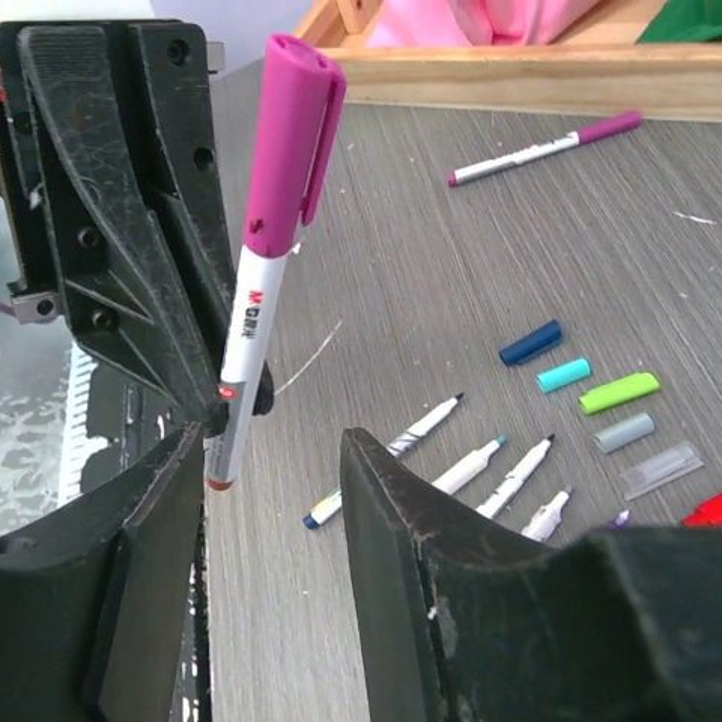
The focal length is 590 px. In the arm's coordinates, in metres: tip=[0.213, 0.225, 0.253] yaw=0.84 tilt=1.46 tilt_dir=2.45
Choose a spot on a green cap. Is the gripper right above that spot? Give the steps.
Green cap: pixel (640, 384)
Spot straight below the gripper: (427, 611)
Gap right in the image ≈ 0.141 m
Gap up in the image ≈ 0.111 m
Image right, in the arm's axes = (cos(yaw), sin(yaw)) = (cos(0.84), sin(0.84)) = (0.667, 0.745)
Image up, in the arm's axes = (-sin(yaw), cos(yaw)) = (-0.745, 0.667)
Move = gap right × image right + gap up × image up = 0.141 × (0.667, 0.745) + 0.111 × (-0.745, 0.667) = (0.011, 0.179) m
New position = tip + move = (0.213, 0.225) + (0.011, 0.179) = (0.224, 0.404) m
Distance to move = √(0.011² + 0.179²) = 0.179 m
Lined up (within 0.02 m)? 0.179 ≥ 0.02, so no
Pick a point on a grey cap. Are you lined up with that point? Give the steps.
Grey cap: pixel (620, 435)
Spot straight below the gripper: (427, 611)
Gap right in the image ≈ 0.123 m
Gap up in the image ≈ 0.082 m
Image right, in the arm's axes = (cos(yaw), sin(yaw)) = (cos(0.84), sin(0.84)) = (0.667, 0.745)
Image up, in the arm's axes = (-sin(yaw), cos(yaw)) = (-0.745, 0.667)
Move = gap right × image right + gap up × image up = 0.123 × (0.667, 0.745) + 0.082 × (-0.745, 0.667) = (0.021, 0.146) m
New position = tip + move = (0.213, 0.225) + (0.021, 0.146) = (0.234, 0.371) m
Distance to move = √(0.021² + 0.146²) = 0.148 m
Lined up (within 0.02 m)? 0.148 ≥ 0.02, so no
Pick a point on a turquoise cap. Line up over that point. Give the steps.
Turquoise cap: pixel (576, 369)
Spot straight below the gripper: (427, 611)
Gap right in the image ≈ 0.111 m
Gap up in the image ≈ 0.129 m
Image right, in the arm's axes = (cos(yaw), sin(yaw)) = (cos(0.84), sin(0.84)) = (0.667, 0.745)
Image up, in the arm's axes = (-sin(yaw), cos(yaw)) = (-0.745, 0.667)
Move = gap right × image right + gap up × image up = 0.111 × (0.667, 0.745) + 0.129 × (-0.745, 0.667) = (-0.022, 0.169) m
New position = tip + move = (0.213, 0.225) + (-0.022, 0.169) = (0.191, 0.394) m
Distance to move = √((-0.022)² + 0.169²) = 0.170 m
Lined up before moving (within 0.02 m)? 0.170 ≥ 0.02, so no
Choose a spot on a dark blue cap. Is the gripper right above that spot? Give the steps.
Dark blue cap: pixel (546, 337)
Spot straight below the gripper: (427, 611)
Gap right in the image ≈ 0.100 m
Gap up in the image ≈ 0.155 m
Image right, in the arm's axes = (cos(yaw), sin(yaw)) = (cos(0.84), sin(0.84)) = (0.667, 0.745)
Image up, in the arm's axes = (-sin(yaw), cos(yaw)) = (-0.745, 0.667)
Move = gap right × image right + gap up × image up = 0.100 × (0.667, 0.745) + 0.155 × (-0.745, 0.667) = (-0.049, 0.178) m
New position = tip + move = (0.213, 0.225) + (-0.049, 0.178) = (0.164, 0.403) m
Distance to move = √((-0.049)² + 0.178²) = 0.185 m
Lined up (within 0.02 m)? 0.185 ≥ 0.02, so no
